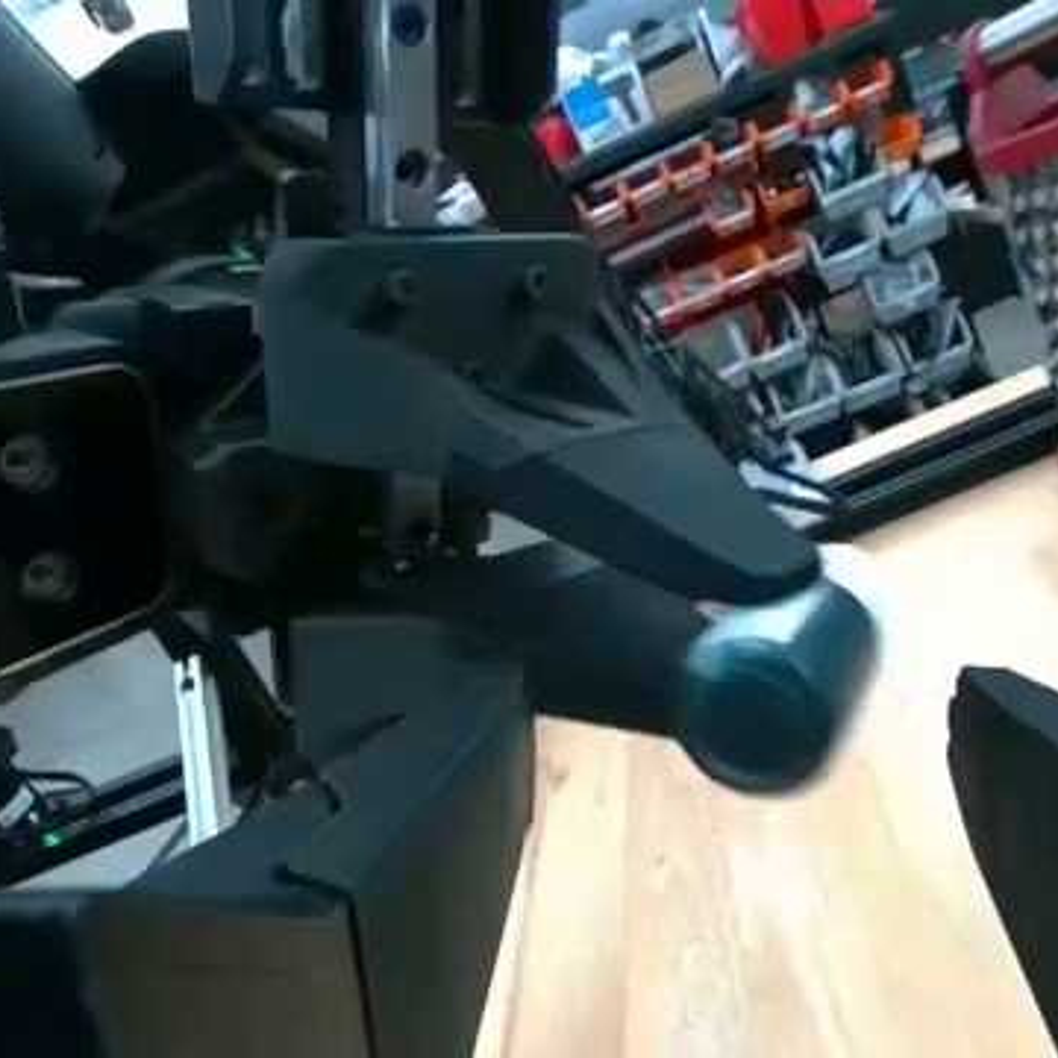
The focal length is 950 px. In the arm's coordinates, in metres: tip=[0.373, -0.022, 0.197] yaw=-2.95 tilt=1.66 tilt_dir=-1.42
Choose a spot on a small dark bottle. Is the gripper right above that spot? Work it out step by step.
Small dark bottle: at (727, 683)
Going straight down, the gripper lands at: (738, 697)
Error right in the picture ≈ 0.000 m
Error up in the picture ≈ -0.005 m
Picture right, in the arm's axes = (cos(yaw), sin(yaw)) = (cos(-2.95), sin(-2.95)) = (-0.982, -0.190)
Picture up, in the arm's axes = (-sin(yaw), cos(yaw)) = (0.190, -0.982)
Move = error right × picture right + error up × picture up = 0.000 × (-0.982, -0.190) + (-0.005) × (0.190, -0.982) = (-0.001, 0.005) m
Goal = tip + move = (0.373, -0.022) + (-0.001, 0.005) = (0.372, -0.017) m
Length of the move = √((-0.001)² + 0.005²) = 0.005 m
Lined up (within 0.02 m)? 0.005 < 0.02, so yes
